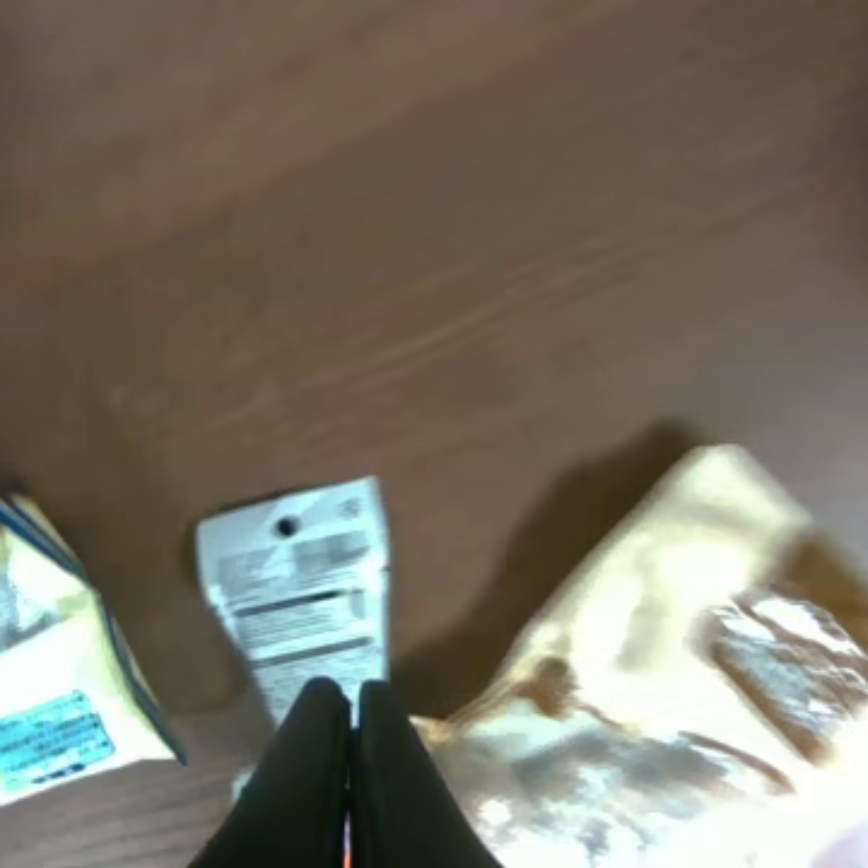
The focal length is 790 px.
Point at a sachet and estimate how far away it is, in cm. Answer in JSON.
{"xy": [300, 579], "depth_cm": 32.6}
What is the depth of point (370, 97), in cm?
33.1
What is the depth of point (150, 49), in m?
0.347
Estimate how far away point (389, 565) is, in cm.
33.7
